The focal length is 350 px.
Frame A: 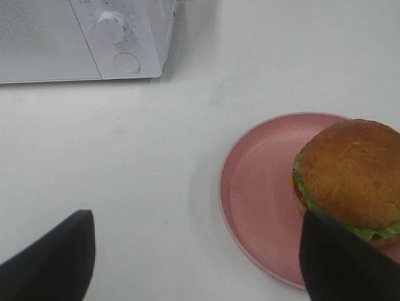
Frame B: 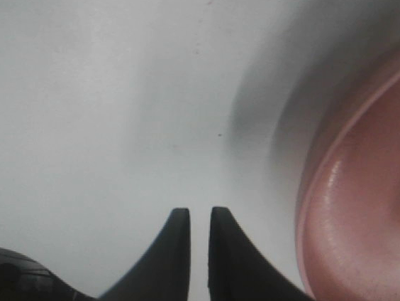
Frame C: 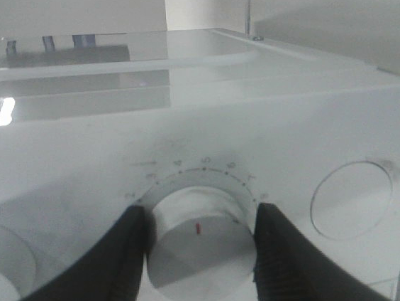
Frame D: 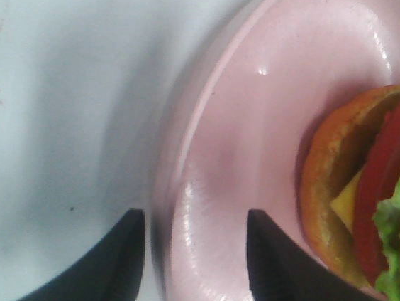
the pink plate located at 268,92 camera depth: 16.3 centimetres
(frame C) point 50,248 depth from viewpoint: 12.0 centimetres
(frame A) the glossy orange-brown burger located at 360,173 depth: 30.2 centimetres
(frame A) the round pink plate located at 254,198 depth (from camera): 39.9 centimetres
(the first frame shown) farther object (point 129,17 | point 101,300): Point 129,17
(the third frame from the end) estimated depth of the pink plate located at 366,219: 19.7 centimetres
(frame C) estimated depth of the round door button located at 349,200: 14.1 centimetres
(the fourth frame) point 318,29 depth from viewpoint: 17.1 centimetres
